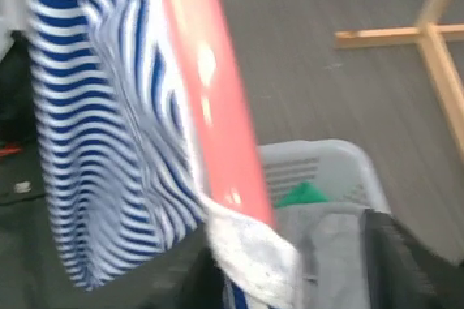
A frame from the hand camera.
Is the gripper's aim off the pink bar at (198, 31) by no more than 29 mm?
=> No
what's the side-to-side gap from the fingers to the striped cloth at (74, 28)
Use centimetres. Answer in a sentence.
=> The lateral move that lines the hand up with the striped cloth at (74, 28) is 7.7 cm left.
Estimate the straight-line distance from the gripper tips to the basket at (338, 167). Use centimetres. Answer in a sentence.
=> The straight-line distance between the gripper tips and the basket at (338, 167) is 40.4 cm.
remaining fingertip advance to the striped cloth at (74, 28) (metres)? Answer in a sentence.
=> To be level with the striped cloth at (74, 28), the gripper must still advance 0.063 m.
